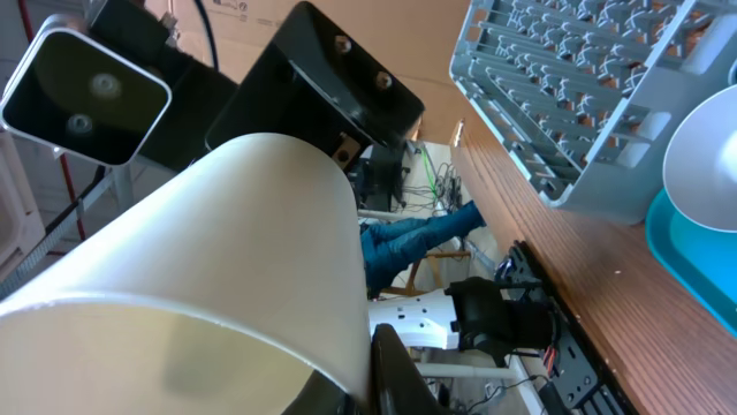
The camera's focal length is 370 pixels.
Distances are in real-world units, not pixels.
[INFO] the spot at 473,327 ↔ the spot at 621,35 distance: 15.9 in
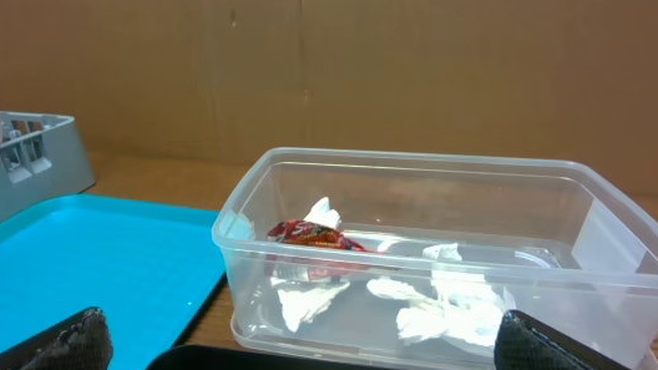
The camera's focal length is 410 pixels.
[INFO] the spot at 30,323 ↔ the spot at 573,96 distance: 25.8 in
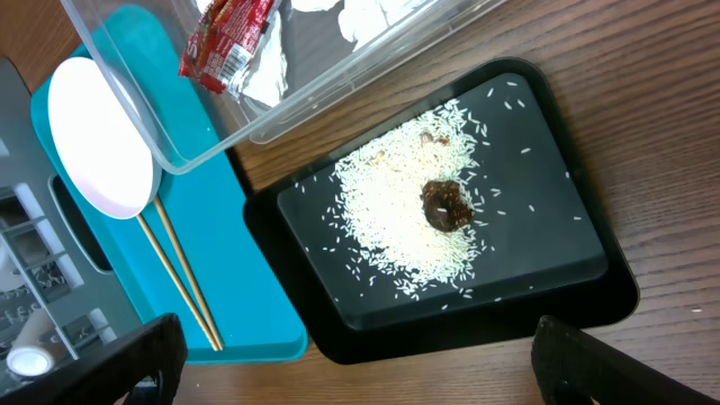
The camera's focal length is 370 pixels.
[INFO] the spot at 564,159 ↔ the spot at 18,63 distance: 25.7 in
